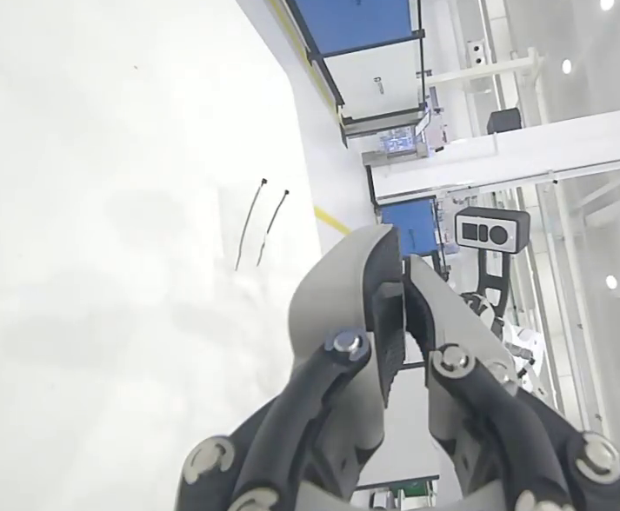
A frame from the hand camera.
### How far away from the viewer does the surface at (x=482, y=23) sit, in inches?
143.1 inches.

### Please tell me the depth of the surface at (x=469, y=105) as seen from the camera. Give it in inches.
154.5 inches.

### How much farther into the scene does the surface at (x=530, y=143) lie than the surface at (x=146, y=260), in inches?
95.8 inches.

### I need the actual distance from the surface at (x=223, y=340) to the surface at (x=482, y=23), not the on-screen one. Give it in inches.
177.8 inches.

